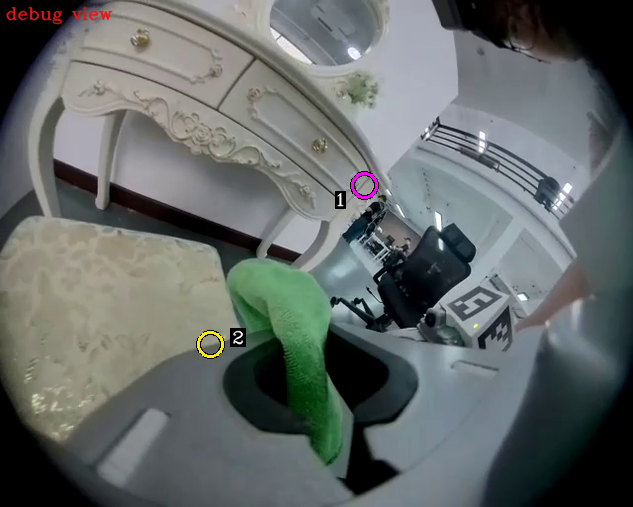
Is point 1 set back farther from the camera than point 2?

Yes.

